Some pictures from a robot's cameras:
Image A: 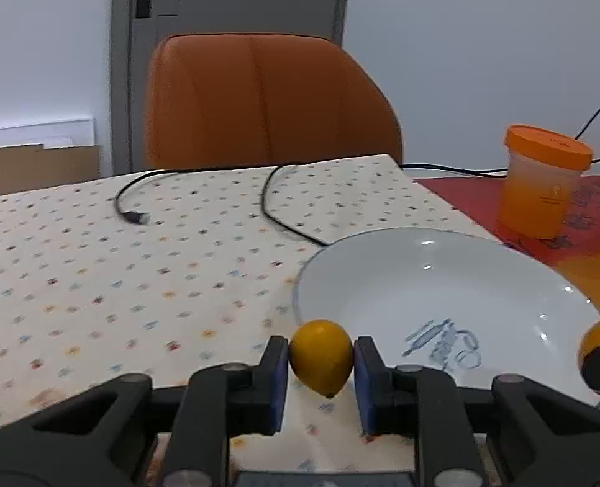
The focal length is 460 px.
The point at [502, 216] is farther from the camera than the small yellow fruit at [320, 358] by 36 cm.
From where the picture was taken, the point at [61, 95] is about 144 cm away.
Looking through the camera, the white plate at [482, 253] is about 34 cm away.
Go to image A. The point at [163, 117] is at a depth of 55 cm.
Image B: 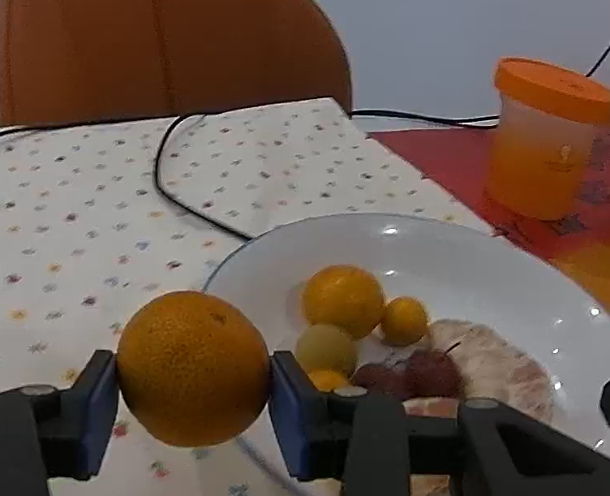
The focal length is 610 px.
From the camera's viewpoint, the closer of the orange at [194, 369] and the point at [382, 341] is the orange at [194, 369].
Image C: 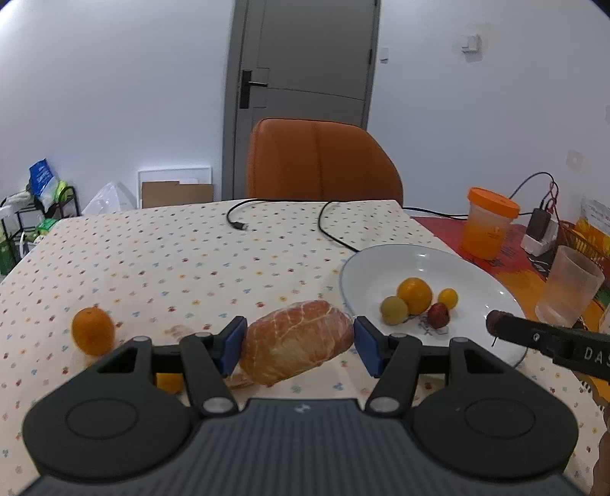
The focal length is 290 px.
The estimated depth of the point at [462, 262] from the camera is 32 cm.
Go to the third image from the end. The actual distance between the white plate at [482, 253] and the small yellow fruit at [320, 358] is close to 25 cm.
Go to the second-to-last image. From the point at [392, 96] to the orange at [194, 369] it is 127 cm.
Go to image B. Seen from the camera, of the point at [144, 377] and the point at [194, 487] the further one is the point at [194, 487].
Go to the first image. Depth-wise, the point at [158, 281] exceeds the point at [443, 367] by 6 cm.
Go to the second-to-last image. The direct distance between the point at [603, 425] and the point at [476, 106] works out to 96 cm.
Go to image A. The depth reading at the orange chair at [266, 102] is 72 cm.
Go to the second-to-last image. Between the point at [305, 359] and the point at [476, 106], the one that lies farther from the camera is the point at [476, 106].
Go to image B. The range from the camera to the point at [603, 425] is 24 cm.
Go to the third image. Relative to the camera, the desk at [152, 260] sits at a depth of 32 cm.
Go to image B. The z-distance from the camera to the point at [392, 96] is 132 cm.
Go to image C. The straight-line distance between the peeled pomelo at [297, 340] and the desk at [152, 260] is 27 cm.
